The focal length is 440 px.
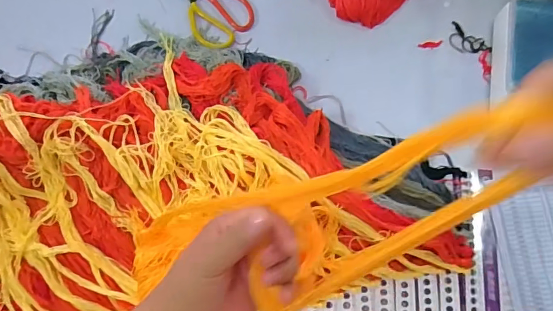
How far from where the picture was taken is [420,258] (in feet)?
2.194

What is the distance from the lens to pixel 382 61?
29.39 inches

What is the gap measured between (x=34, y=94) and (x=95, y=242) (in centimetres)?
24.5

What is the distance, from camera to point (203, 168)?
0.632 metres

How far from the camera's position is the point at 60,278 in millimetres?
612

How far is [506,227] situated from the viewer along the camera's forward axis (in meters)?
0.684

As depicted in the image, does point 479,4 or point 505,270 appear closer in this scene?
point 505,270

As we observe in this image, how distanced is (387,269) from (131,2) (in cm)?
62.1

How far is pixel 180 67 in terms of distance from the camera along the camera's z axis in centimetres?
70.0

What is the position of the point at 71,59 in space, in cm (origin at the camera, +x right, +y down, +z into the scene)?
(-34.7, -16.4, 73.2)

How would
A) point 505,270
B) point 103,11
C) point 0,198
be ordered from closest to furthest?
point 0,198
point 505,270
point 103,11

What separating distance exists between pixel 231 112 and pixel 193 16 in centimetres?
21.9

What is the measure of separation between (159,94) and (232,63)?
0.411 ft

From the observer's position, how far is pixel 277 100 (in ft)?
2.246

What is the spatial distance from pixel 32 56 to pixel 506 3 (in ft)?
2.712

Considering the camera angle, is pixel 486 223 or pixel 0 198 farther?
pixel 486 223

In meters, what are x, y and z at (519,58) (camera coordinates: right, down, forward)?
(0.385, -0.155, 0.697)

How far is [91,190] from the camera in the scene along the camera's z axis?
2.015 feet

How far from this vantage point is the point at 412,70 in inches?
29.48

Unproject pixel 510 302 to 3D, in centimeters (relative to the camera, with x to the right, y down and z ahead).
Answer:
(35.1, 22.0, 66.4)

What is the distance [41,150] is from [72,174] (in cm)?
5.4

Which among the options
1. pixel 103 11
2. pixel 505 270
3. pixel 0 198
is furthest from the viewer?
pixel 103 11

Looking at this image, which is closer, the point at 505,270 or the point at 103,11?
the point at 505,270
